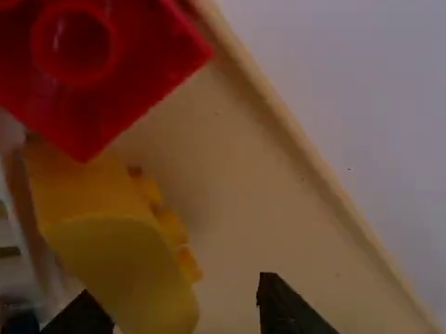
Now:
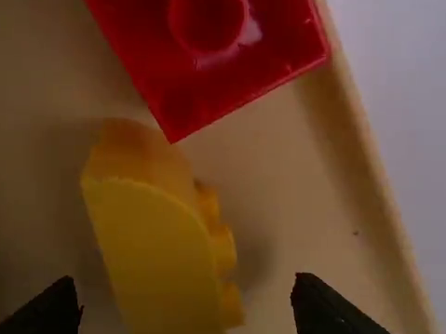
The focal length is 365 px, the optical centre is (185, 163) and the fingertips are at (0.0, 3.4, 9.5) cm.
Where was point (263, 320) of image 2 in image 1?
[216, 255]
